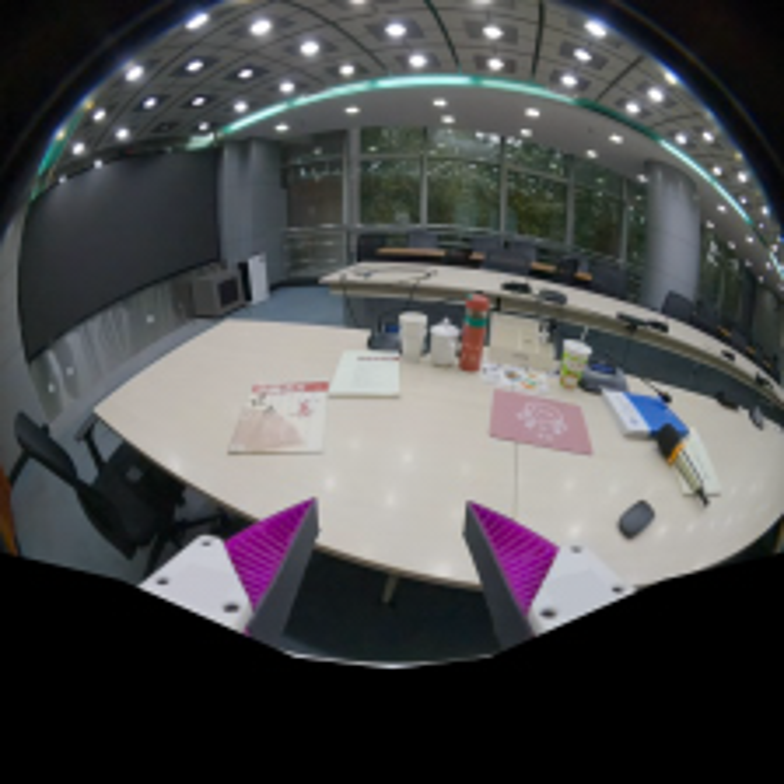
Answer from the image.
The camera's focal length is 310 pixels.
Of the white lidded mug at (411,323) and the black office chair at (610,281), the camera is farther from the black office chair.
